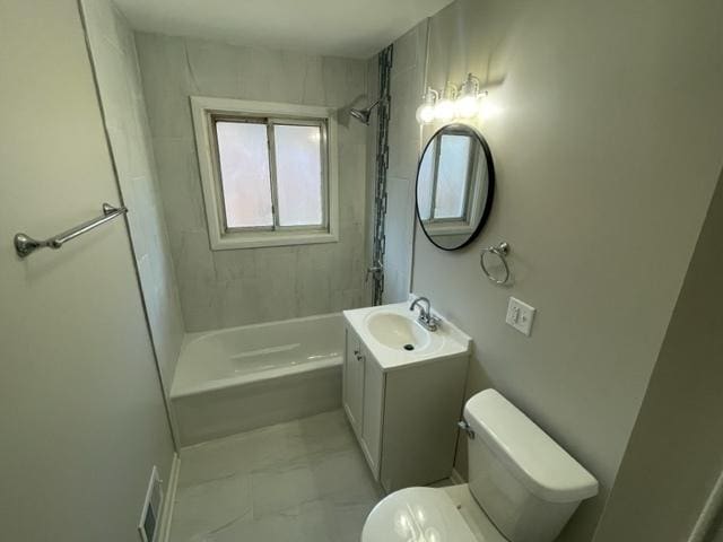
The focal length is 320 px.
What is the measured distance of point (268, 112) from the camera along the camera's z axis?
2217mm

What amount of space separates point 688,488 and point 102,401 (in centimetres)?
140

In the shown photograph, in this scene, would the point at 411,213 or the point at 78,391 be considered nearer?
the point at 78,391

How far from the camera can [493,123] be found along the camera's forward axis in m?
1.28

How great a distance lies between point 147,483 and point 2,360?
3.34 feet

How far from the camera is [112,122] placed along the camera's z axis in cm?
134

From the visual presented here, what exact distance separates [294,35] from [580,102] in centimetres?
164

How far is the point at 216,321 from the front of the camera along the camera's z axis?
2541 millimetres

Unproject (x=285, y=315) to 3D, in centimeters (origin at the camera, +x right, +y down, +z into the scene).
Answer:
(-64, 38, 272)

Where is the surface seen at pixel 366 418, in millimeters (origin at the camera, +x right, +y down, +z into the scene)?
(27, 772, 1697)

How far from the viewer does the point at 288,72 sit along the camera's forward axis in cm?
217

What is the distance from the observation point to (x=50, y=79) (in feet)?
3.03

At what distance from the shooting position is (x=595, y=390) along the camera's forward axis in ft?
3.27

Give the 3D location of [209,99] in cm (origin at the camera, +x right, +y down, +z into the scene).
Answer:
(-96, -109, 205)

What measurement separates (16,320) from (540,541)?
5.20 feet

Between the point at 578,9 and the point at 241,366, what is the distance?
2.76m

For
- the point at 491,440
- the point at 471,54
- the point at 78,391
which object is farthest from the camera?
the point at 471,54

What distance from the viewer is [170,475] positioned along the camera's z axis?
171 centimetres

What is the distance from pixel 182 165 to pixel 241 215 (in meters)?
0.51

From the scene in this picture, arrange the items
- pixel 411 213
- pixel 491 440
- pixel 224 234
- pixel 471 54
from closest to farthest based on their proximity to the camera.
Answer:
pixel 491 440, pixel 471 54, pixel 411 213, pixel 224 234

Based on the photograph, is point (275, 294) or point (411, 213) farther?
point (275, 294)

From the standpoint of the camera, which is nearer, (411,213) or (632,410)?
(632,410)

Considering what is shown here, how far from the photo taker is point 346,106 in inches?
92.4
